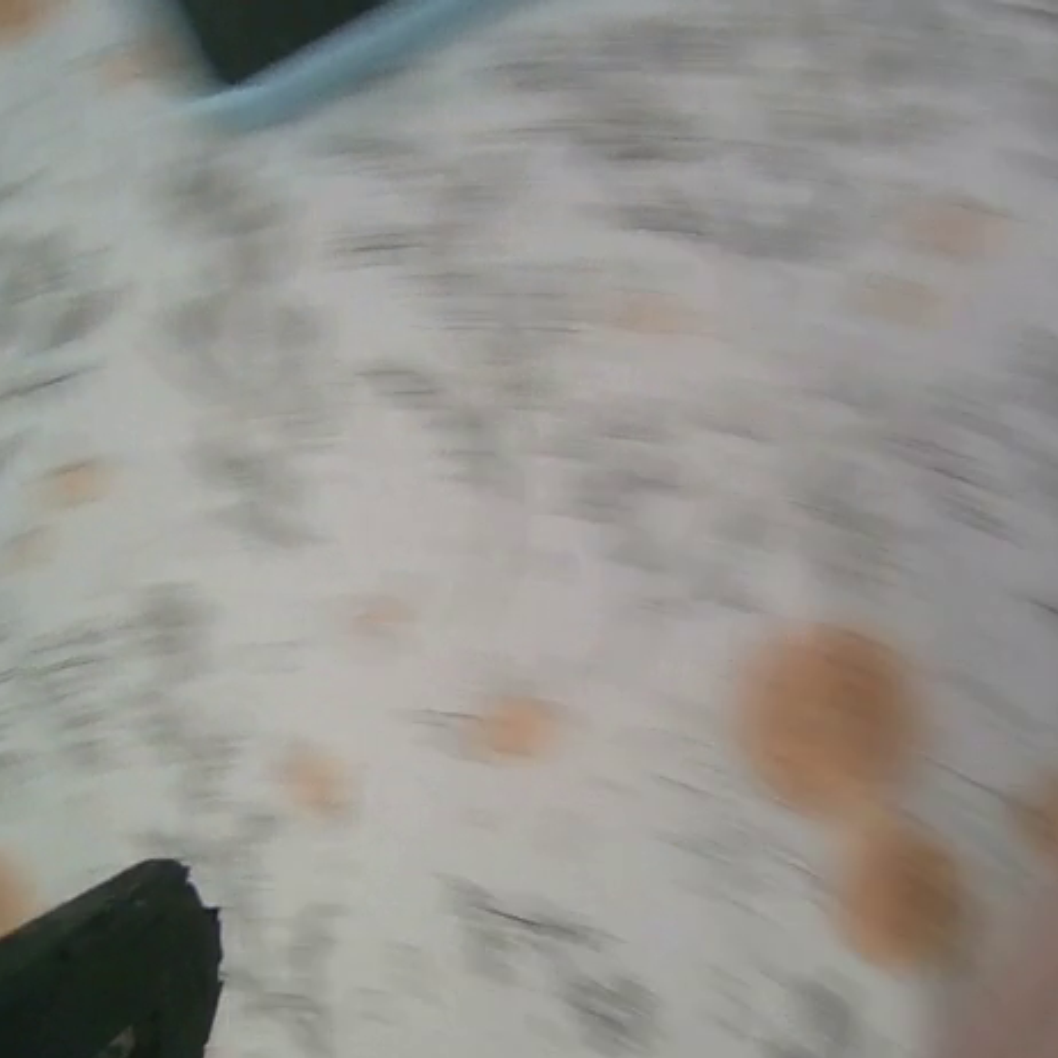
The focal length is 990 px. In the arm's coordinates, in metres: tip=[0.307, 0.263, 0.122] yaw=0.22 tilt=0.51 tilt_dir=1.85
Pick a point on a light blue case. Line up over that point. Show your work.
Light blue case: at (285, 101)
Going straight down, the gripper lands at: (709, 754)
Offset right in the picture ≈ -0.094 m
Offset up in the picture ≈ 0.146 m
Picture right, in the arm's axes = (cos(yaw), sin(yaw)) = (cos(0.22), sin(0.22)) = (0.976, 0.218)
Picture up, in the arm's axes = (-sin(yaw), cos(yaw)) = (-0.218, 0.976)
Move = offset right × picture right + offset up × picture up = -0.094 × (0.976, 0.218) + 0.146 × (-0.218, 0.976) = (-0.124, 0.122) m
Goal = tip + move = (0.307, 0.263) + (-0.124, 0.122) = (0.183, 0.385) m
Distance to move = √((-0.124)² + 0.122²) = 0.174 m
Lined up before the move (within 0.02 m)? 0.174 ≥ 0.02, so no
